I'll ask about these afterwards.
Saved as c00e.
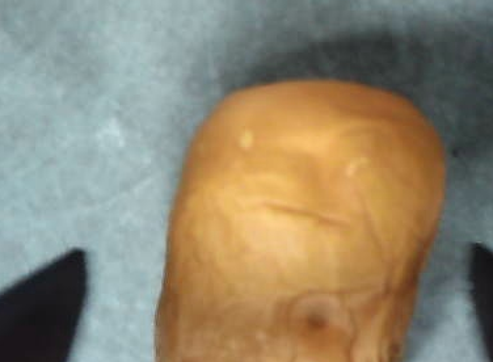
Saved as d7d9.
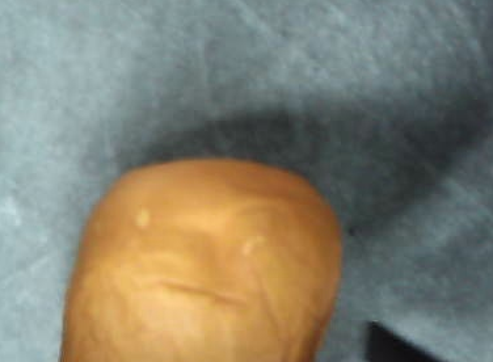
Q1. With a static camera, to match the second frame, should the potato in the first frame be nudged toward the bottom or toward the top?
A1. Toward the bottom

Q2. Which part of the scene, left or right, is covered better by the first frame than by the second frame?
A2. Left

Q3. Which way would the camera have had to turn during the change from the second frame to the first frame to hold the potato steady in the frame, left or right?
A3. Right

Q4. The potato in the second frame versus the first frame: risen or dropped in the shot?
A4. Dropped

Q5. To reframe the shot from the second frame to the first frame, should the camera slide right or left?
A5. Left

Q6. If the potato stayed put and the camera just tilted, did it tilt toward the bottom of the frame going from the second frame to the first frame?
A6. Yes

